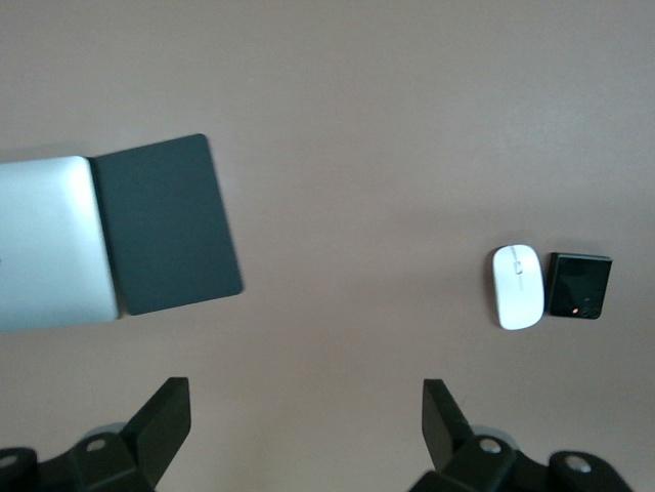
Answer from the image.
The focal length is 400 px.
The span of the mouse at (517, 267) from edge to edge is 6.0 centimetres.
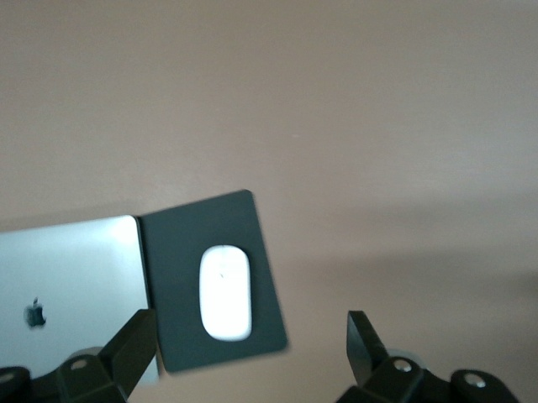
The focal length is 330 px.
The span of the white mouse at (224, 270) from edge to edge is 6.0 centimetres.
